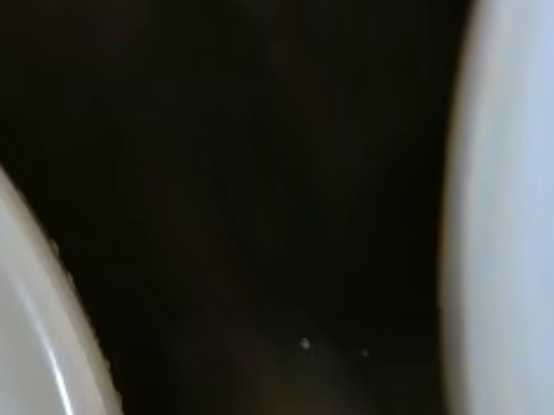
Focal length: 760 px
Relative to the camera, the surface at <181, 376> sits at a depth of 10.1 centimeters.
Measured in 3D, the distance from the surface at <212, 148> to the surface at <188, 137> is 0.3 centimeters.
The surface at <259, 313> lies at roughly 9.9 centimeters from the camera.
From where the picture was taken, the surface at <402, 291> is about 9.7 centimeters away.
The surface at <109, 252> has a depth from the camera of 9.8 centimeters.
